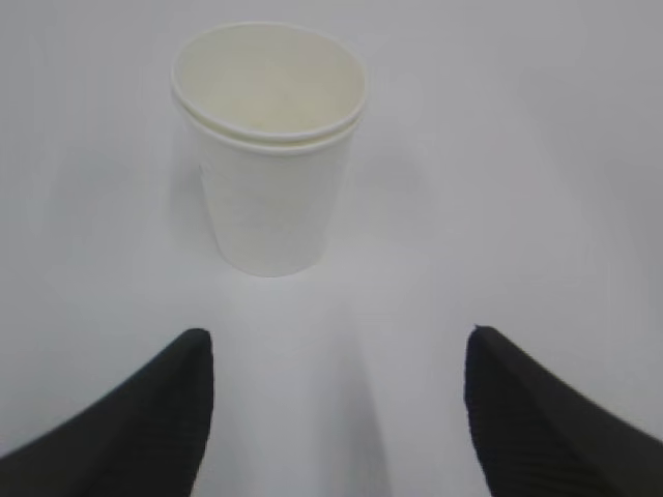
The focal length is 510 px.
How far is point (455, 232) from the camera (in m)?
0.251
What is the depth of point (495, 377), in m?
0.101
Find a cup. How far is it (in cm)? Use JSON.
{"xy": [270, 95], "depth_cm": 21.9}
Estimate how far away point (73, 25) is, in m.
0.350
